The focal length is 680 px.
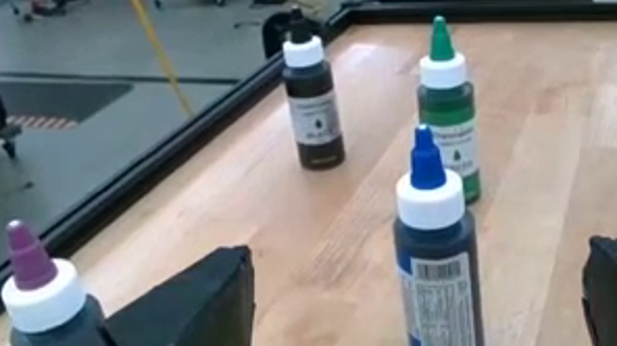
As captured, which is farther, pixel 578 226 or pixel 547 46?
pixel 547 46

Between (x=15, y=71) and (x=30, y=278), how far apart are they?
386.2 centimetres

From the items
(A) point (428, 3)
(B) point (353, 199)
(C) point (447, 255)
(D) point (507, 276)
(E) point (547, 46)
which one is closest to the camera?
(C) point (447, 255)

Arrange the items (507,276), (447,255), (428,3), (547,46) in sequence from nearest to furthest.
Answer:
1. (447,255)
2. (507,276)
3. (547,46)
4. (428,3)

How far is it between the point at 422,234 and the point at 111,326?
208 mm

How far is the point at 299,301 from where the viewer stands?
1.236ft

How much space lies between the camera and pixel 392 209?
0.440m

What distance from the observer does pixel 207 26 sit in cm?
389.0

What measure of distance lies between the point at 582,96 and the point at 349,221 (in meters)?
0.238

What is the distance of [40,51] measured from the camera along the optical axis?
4063 mm

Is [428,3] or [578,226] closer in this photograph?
[578,226]

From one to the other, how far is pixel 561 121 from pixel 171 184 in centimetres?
30.1

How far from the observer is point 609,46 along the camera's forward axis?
0.612m

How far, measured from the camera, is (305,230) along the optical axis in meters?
0.439

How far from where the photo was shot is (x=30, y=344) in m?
0.266

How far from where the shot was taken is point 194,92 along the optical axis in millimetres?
2982

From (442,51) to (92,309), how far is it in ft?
0.768

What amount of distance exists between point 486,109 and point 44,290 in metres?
0.385

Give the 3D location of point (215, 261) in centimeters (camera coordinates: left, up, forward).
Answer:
(1.3, -1.3, 9.8)

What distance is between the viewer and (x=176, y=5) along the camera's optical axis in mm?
4413

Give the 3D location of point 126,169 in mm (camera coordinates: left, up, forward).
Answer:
(138, 3, 527)

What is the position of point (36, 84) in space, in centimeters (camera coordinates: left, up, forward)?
(138.5, 45.7, 352.3)
